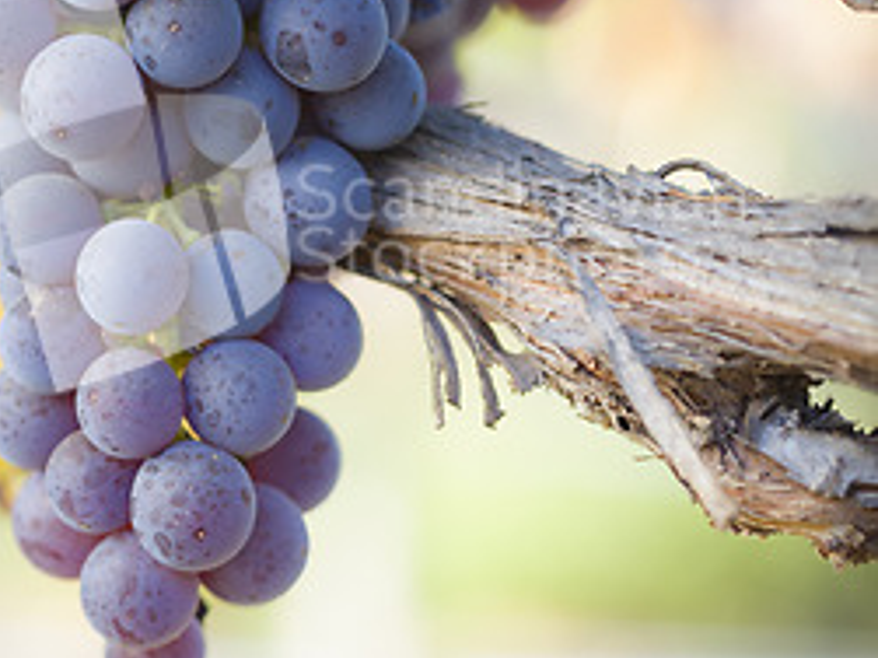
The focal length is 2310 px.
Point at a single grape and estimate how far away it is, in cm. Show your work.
Position in the image: (194, 505)
Edge pixels: (180, 568), (204, 442)
Size in pixels = √((204 − 180)² + (568 − 442)²) = 128 px
Physical size ≈ 1.3 cm
Distance from the camera = focal length × physical size / size in pixels = 2310 × 1.3 / 128 = 23.5 cm
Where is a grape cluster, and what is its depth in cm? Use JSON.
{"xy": [218, 54], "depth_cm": 24.1}
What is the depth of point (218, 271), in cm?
24.7
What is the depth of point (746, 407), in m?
0.24
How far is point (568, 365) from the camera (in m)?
0.25
